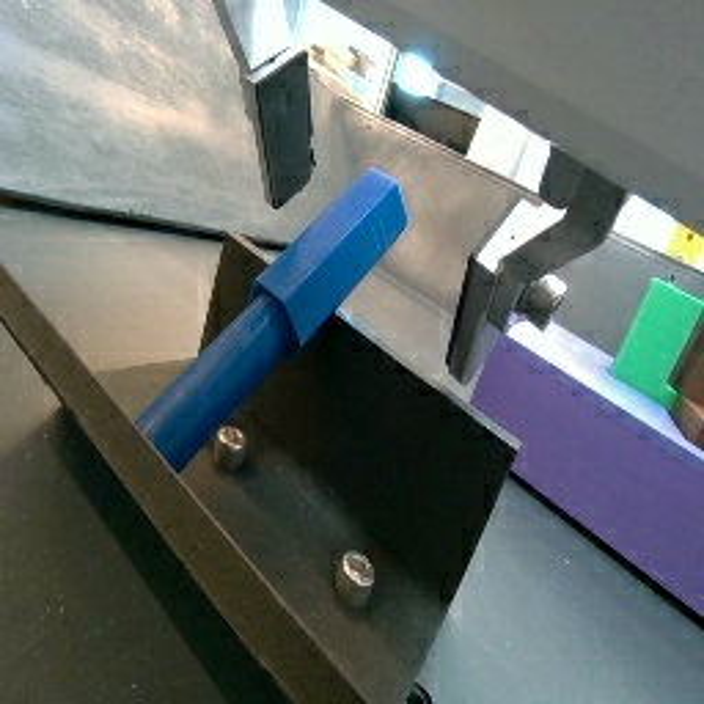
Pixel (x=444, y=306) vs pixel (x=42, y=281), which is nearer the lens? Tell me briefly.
It looks like pixel (x=42, y=281) is nearer.
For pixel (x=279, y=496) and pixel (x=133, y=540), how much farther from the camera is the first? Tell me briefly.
It's 2.6 cm farther away.
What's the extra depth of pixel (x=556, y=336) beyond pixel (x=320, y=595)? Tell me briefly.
22.3 cm farther.
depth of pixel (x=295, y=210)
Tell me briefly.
Roughly 46.4 cm.
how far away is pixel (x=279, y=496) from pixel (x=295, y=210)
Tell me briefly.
Roughly 36.4 cm.
